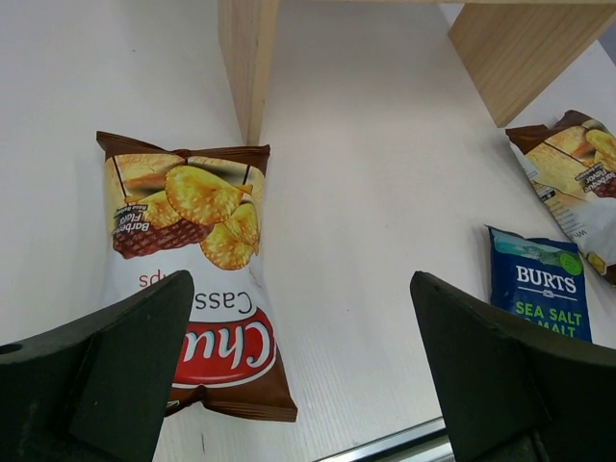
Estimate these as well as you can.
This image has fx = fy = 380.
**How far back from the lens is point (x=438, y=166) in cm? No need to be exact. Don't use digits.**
fifty-one centimetres

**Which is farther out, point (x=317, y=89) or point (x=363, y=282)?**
point (x=317, y=89)

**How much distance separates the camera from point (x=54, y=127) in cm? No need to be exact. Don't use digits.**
forty-two centimetres

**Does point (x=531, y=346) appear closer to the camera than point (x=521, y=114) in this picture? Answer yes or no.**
yes

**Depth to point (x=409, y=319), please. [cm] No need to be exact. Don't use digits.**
forty-two centimetres

